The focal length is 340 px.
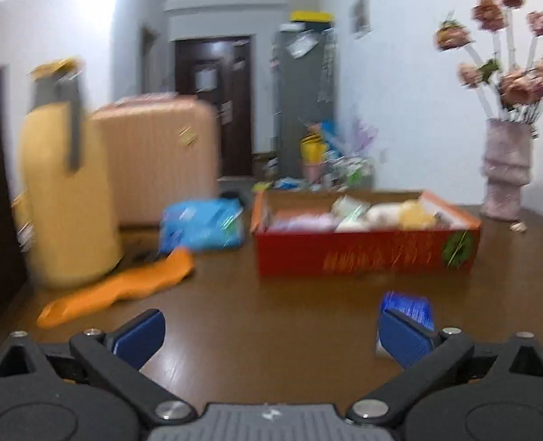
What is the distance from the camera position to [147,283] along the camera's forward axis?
1.382ft

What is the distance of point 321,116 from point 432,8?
1911 mm

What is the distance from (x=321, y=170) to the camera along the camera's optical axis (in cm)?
272.1

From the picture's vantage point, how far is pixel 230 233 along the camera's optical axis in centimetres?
53.5

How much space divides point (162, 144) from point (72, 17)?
2.766 metres

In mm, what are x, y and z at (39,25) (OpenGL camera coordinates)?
(-2111, 1798, -2148)

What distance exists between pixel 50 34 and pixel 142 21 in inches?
45.21

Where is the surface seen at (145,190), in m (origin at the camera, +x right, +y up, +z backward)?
(-0.236, 0.058, -0.602)

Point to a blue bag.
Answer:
[202, 222]

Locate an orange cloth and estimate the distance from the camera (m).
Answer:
[116, 291], 0.396 m

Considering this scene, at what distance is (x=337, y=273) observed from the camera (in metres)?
0.437

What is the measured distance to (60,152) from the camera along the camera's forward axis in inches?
14.31

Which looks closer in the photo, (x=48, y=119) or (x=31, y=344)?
(x=31, y=344)

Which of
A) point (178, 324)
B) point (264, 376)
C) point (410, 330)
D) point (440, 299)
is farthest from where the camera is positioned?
point (440, 299)

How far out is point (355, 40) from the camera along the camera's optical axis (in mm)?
2311

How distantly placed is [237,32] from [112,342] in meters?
5.064

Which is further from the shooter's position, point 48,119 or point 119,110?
point 119,110

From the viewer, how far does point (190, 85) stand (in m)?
4.547

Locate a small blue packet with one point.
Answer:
(408, 305)

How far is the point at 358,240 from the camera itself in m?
0.420
